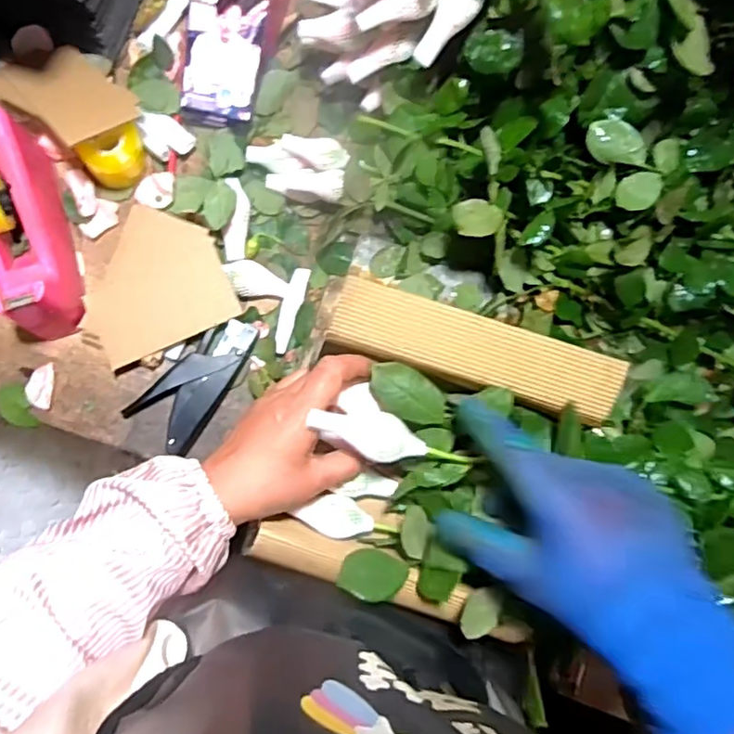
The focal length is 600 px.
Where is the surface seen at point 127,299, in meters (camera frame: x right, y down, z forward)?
(-0.233, -0.066, 0.552)

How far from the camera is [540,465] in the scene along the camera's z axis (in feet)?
1.239

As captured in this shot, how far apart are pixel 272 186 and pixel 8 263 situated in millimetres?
263

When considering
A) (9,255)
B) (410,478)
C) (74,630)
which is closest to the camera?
(74,630)

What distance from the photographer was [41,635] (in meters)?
0.334

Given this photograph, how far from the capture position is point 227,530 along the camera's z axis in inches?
15.78

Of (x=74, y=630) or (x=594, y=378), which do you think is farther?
(x=594, y=378)

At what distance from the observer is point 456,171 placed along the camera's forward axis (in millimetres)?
577

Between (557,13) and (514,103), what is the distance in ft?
0.398

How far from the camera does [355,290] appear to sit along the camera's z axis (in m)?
0.430

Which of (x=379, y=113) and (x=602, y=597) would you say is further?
(x=379, y=113)

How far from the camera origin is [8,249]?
507mm

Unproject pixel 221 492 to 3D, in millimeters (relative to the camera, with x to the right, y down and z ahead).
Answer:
(-100, 84, 402)

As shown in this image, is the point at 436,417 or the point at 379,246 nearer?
the point at 436,417

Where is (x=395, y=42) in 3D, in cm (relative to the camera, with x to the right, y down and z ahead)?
(2.3, -28.8, 52.6)

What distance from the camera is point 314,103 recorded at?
0.616 m

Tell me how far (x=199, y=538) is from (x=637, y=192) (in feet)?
1.598

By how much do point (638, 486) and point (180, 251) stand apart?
42.8cm

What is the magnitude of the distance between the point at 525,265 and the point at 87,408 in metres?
0.448

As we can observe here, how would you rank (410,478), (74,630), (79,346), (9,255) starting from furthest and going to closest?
(79,346) → (9,255) → (410,478) → (74,630)

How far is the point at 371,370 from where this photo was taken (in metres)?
0.452

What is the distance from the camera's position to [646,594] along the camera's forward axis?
0.344 m

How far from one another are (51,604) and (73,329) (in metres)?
0.296
